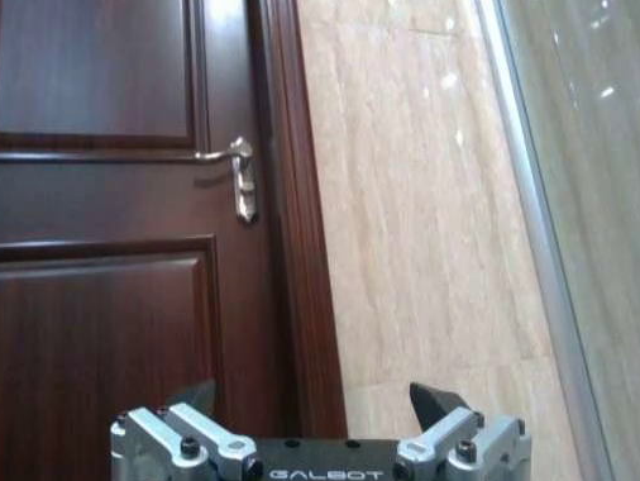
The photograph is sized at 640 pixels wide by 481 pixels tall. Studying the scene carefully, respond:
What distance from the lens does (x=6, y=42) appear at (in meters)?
0.76

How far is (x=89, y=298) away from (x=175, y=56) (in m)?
0.42

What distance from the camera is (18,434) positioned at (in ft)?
2.00

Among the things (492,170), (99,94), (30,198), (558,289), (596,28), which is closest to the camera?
(30,198)

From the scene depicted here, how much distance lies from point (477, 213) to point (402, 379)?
327 millimetres

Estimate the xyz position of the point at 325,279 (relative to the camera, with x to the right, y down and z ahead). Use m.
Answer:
(0.011, 0.051, 0.724)

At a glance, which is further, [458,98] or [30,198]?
[458,98]

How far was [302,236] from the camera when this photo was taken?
73.6 centimetres

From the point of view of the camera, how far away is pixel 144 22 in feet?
2.85

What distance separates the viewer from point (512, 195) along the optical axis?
929mm

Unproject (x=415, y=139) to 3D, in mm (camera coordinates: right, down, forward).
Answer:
(202, -159, 890)

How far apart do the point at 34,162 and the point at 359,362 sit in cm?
64.3

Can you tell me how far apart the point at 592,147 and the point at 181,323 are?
3.177ft

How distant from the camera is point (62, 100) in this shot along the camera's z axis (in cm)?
76.5

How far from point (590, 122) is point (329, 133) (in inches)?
26.02

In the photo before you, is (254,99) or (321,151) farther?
(254,99)

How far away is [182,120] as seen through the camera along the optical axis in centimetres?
83.6

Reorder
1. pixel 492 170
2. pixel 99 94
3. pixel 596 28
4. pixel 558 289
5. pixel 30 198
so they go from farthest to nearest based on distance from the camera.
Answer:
pixel 596 28
pixel 492 170
pixel 558 289
pixel 99 94
pixel 30 198

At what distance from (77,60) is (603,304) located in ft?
3.71

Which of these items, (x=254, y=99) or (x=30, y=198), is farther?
(x=254, y=99)

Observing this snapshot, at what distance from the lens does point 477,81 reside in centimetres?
99.0

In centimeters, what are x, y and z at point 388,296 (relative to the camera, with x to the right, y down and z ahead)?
(12.9, 7.8, 77.2)

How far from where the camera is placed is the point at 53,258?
687 millimetres
